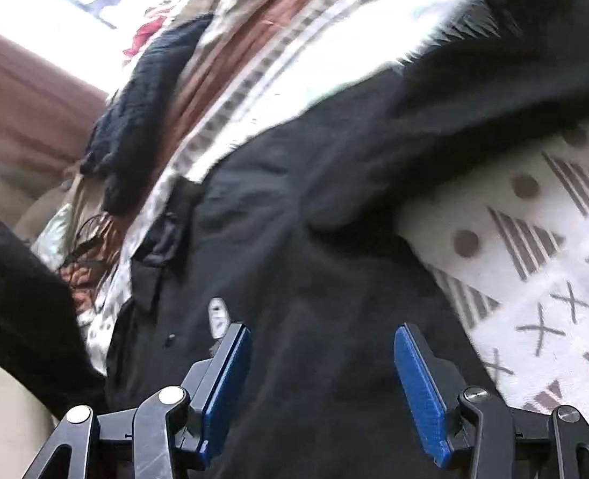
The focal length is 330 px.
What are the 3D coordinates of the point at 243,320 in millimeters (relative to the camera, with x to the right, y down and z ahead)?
(-38, 60, 241)

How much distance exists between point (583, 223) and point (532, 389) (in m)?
0.078

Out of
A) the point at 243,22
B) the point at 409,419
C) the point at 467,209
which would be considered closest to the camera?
the point at 409,419

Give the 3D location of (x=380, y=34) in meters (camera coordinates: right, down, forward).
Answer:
(0.087, -0.218, 0.293)

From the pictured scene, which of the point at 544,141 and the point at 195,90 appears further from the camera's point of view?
the point at 195,90

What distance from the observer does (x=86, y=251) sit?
0.753 meters

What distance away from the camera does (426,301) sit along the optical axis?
0.147m

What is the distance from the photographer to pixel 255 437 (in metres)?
0.174

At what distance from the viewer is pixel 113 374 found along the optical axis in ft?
1.408

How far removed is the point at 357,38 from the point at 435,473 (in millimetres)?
394

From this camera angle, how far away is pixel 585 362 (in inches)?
3.41

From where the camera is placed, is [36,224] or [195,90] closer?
[195,90]

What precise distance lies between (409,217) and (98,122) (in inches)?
44.58

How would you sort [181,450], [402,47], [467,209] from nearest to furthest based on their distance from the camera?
[181,450] → [467,209] → [402,47]

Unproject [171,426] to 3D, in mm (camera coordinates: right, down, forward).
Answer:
(-31, 45, 67)

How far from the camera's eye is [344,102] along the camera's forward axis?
0.268m

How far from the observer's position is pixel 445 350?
5.13 inches

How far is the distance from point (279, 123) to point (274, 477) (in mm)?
312

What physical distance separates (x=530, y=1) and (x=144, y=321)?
52.1cm

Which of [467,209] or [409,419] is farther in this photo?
[467,209]

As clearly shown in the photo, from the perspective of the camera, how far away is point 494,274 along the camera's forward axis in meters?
0.135

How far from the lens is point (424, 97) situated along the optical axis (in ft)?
0.560

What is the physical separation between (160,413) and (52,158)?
5.490 feet
